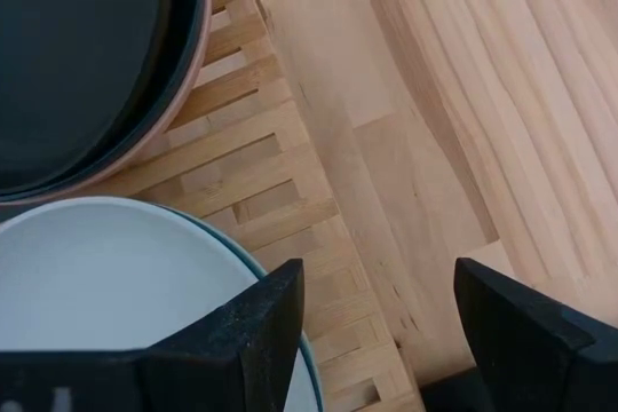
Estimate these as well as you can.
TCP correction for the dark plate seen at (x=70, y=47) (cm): left 15.0 and up 6.7
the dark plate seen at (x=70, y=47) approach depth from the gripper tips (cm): 10.4
